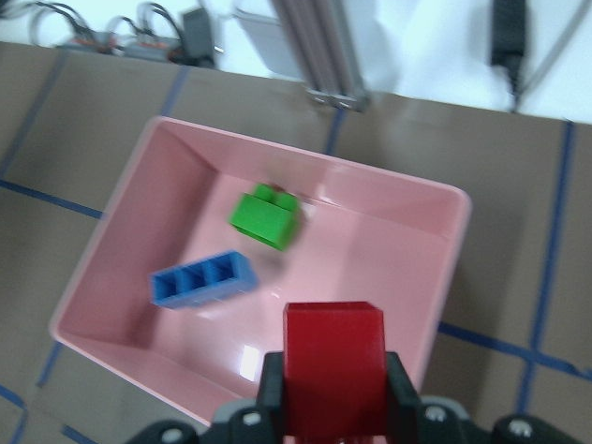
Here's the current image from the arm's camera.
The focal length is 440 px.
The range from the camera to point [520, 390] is 371 millimetres.
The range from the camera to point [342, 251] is 453 millimetres.
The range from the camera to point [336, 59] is 435 millimetres.
